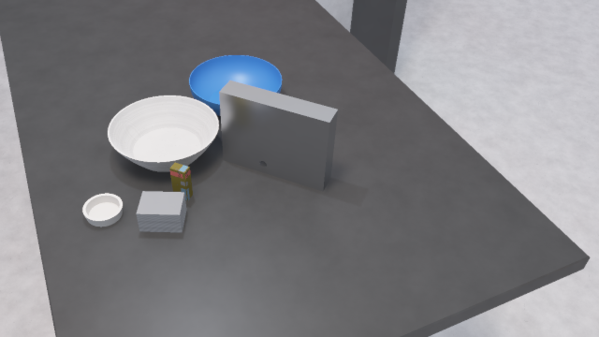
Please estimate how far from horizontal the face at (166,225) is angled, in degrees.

90 degrees.

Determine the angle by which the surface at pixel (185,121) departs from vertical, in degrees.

38 degrees.

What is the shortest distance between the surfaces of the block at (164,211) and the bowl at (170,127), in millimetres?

49 mm.

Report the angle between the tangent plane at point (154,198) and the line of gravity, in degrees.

90 degrees.

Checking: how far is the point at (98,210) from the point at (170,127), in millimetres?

208 mm.

